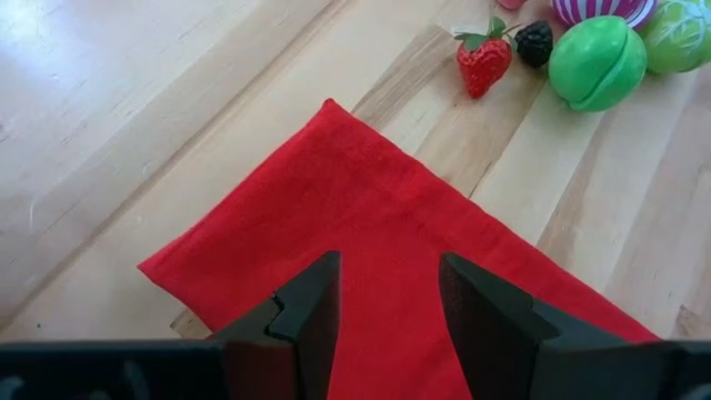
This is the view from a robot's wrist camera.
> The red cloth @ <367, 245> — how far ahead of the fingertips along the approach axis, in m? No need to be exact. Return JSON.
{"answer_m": 0.07}
